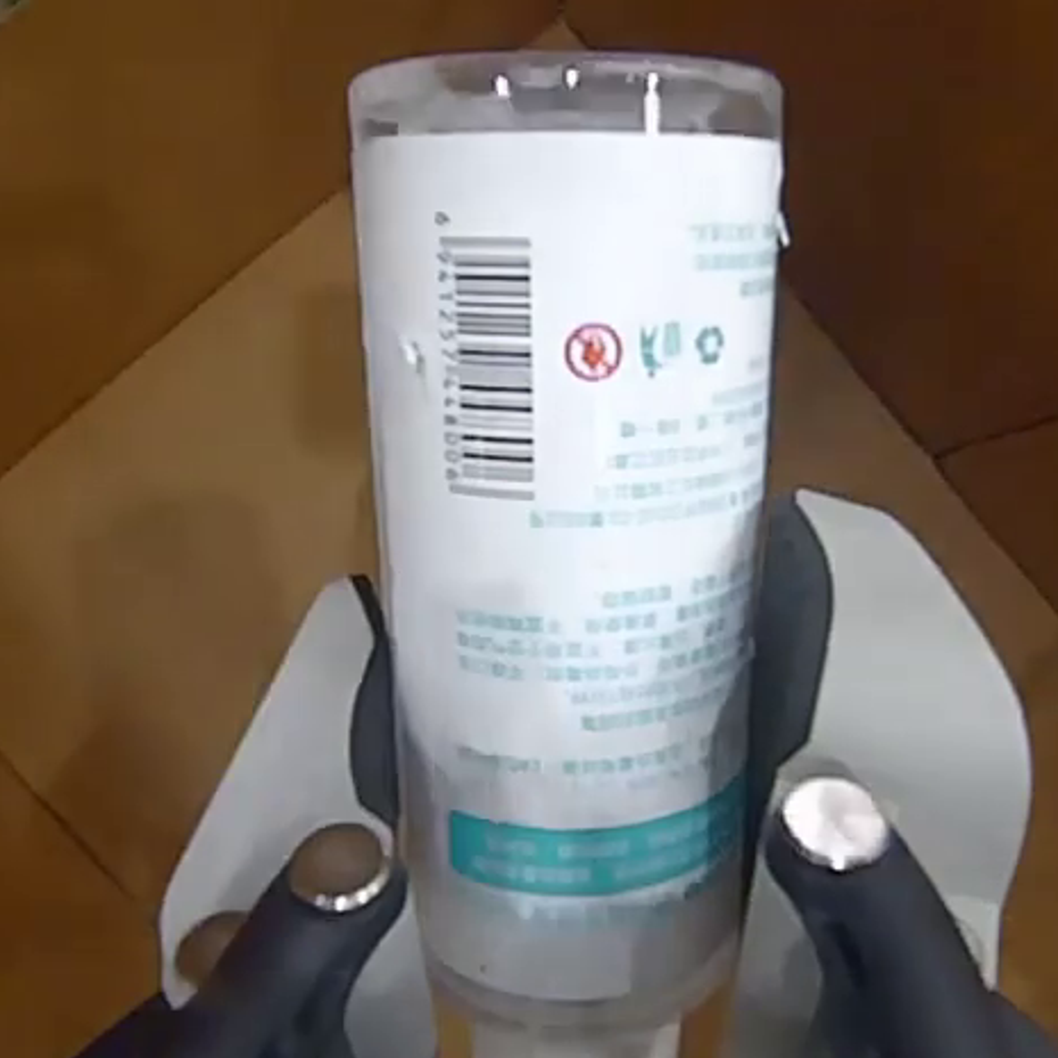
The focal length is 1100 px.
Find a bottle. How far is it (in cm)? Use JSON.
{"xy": [567, 224], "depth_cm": 8.7}
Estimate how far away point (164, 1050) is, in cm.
7.2
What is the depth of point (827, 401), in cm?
28.6
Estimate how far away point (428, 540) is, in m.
0.100
